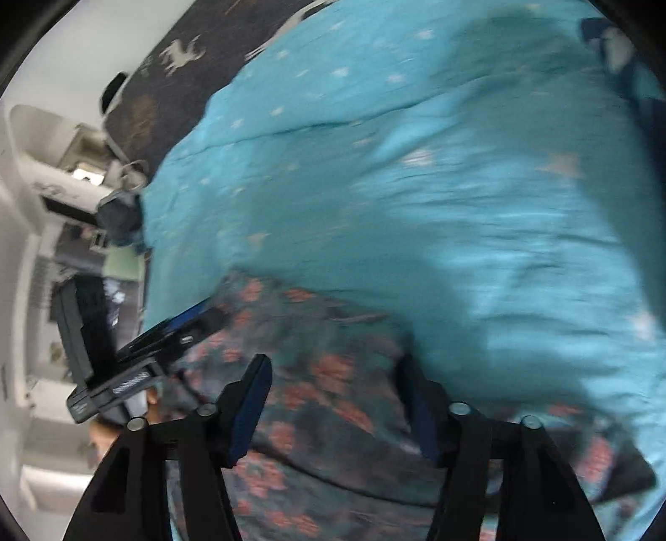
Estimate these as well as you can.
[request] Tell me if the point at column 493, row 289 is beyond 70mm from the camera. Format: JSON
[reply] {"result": true}
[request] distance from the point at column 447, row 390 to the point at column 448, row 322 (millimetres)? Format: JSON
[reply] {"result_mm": 30}
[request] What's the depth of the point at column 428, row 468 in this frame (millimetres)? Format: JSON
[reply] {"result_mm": 86}
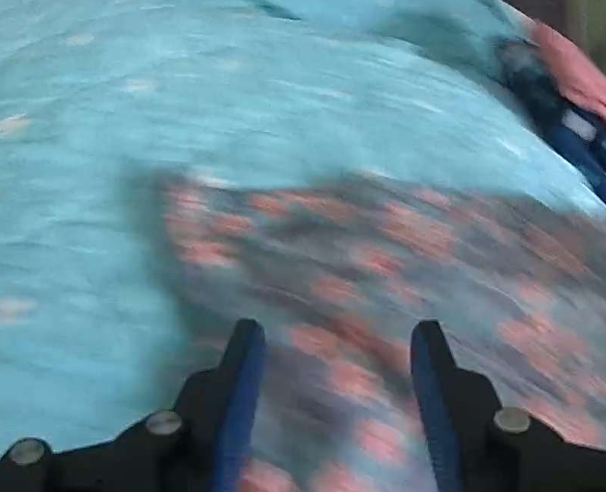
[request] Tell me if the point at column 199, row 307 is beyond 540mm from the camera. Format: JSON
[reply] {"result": false}
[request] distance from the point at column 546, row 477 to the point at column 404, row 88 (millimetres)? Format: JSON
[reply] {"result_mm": 447}
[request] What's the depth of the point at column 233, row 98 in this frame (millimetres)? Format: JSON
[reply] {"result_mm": 346}
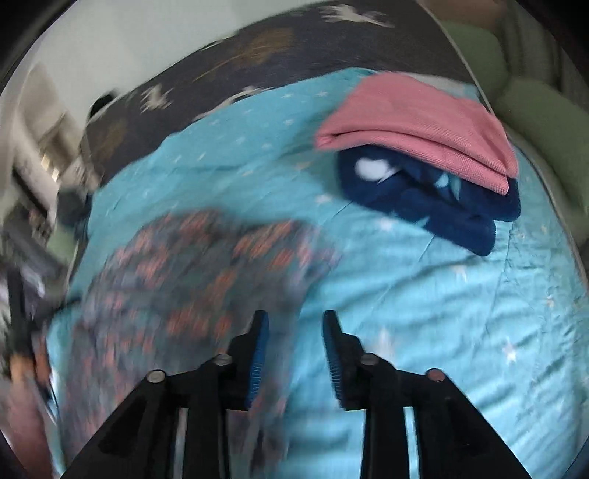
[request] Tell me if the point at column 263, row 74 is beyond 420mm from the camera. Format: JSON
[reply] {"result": true}
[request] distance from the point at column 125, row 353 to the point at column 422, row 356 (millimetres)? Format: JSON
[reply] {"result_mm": 310}
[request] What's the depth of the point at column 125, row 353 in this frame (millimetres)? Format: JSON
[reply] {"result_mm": 200}
